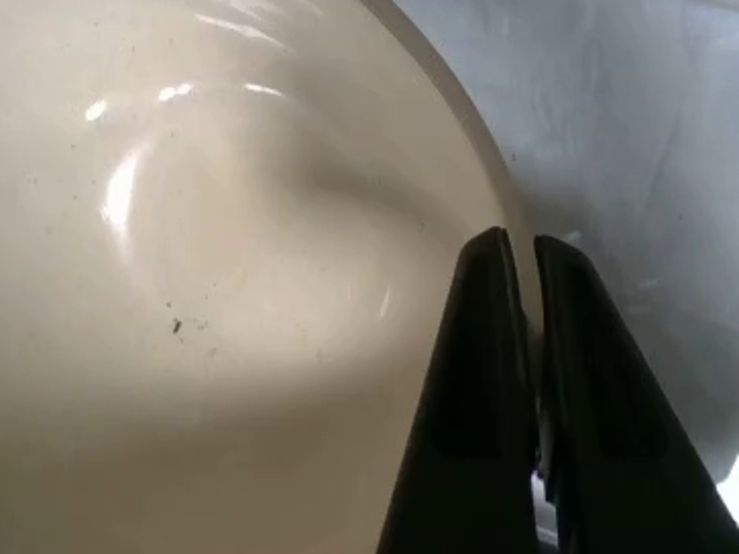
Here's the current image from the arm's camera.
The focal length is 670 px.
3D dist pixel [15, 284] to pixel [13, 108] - 43 millimeters
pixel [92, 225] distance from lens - 185 millimeters
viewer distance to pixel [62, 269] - 184 millimeters
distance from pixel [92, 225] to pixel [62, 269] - 14 millimeters
